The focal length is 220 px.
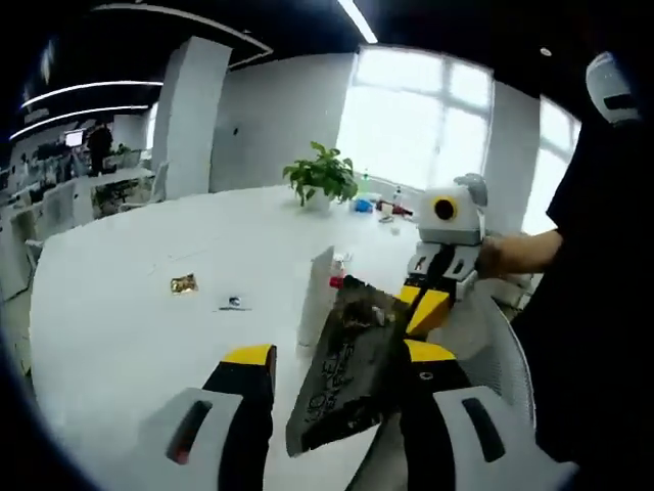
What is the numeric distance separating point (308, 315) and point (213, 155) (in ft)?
13.110

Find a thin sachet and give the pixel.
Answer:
(342, 373)

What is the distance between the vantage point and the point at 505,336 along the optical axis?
203 mm

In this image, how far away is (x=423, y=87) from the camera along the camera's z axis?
1.858 metres

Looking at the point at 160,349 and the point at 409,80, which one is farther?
the point at 409,80

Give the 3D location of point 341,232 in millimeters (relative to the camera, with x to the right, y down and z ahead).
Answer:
(42, -55, 915)

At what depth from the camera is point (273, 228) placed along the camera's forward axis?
2.656ft

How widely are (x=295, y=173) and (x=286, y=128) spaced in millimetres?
1996

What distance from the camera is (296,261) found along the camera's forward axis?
61.4 cm

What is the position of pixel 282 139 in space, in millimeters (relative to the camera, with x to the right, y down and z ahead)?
(-680, -1466, 2692)

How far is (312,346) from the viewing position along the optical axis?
1.038 ft

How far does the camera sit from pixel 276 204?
1.138 meters

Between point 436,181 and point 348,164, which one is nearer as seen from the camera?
point 348,164

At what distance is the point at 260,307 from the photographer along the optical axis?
40.7 cm

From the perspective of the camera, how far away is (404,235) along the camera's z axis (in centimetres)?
106.6

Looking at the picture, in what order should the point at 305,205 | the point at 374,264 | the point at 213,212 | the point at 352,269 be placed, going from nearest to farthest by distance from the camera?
the point at 352,269
the point at 374,264
the point at 213,212
the point at 305,205

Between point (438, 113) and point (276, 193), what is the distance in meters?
2.032

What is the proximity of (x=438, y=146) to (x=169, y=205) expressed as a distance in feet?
8.230
